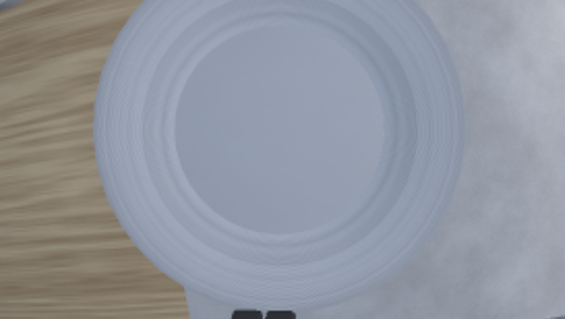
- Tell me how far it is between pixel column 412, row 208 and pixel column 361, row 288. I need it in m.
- Around 0.066 meters.
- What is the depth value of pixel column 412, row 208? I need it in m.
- Its depth is about 0.301 meters.
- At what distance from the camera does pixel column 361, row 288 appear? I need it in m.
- Close to 0.304 meters.
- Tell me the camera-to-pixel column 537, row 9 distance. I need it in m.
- The camera is 0.292 meters from pixel column 537, row 9.
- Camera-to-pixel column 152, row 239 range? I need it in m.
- Approximately 0.303 meters.
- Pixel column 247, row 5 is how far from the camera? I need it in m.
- Looks like 0.287 meters.
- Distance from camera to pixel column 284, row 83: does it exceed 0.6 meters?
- no
